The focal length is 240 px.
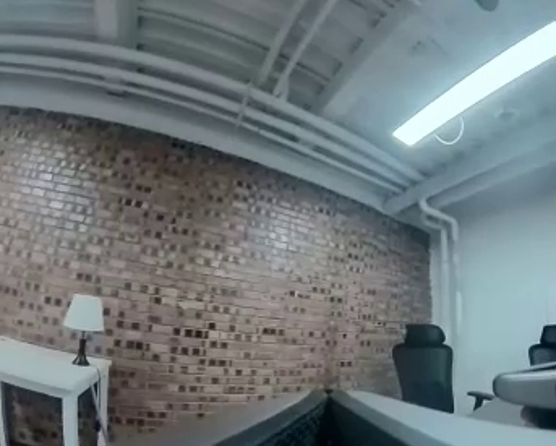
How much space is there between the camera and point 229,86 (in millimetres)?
1642

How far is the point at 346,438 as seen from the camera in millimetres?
77

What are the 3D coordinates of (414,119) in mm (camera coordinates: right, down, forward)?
(841, -709, 1405)

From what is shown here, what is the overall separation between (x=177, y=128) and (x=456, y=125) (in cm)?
238.0

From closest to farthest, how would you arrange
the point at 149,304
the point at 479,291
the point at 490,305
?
the point at 149,304, the point at 490,305, the point at 479,291

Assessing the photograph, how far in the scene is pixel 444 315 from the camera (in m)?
2.018

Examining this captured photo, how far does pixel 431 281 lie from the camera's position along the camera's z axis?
250.7 centimetres

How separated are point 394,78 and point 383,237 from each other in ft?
4.967

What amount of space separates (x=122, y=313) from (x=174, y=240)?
58.5 centimetres

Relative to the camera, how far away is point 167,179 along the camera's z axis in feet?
5.938

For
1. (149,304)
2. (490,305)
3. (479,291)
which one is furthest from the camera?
(479,291)

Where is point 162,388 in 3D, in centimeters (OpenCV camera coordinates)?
(-79.4, 101.6, 132.2)

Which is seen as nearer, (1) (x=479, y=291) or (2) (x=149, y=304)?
(2) (x=149, y=304)

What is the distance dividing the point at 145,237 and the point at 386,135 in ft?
7.384

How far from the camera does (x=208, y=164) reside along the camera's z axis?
6.451ft

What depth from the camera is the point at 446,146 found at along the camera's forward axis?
6.945ft

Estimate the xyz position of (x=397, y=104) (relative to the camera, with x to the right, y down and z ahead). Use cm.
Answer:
(98.0, -106.5, 190.1)

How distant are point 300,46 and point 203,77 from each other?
651 millimetres

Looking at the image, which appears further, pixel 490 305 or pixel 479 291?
pixel 479 291

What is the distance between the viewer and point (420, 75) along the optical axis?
1.592 metres

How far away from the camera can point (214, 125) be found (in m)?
2.071

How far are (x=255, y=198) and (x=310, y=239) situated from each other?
22.38 inches

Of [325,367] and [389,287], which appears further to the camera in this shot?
[389,287]
